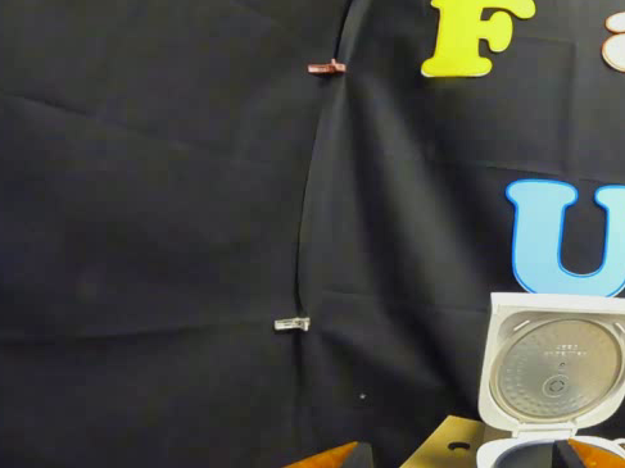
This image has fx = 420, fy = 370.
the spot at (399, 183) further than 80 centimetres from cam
yes
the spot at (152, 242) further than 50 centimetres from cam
yes
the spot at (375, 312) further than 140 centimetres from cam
no
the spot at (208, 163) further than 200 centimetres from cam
no
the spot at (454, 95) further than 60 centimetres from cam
yes
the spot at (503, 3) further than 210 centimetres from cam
no
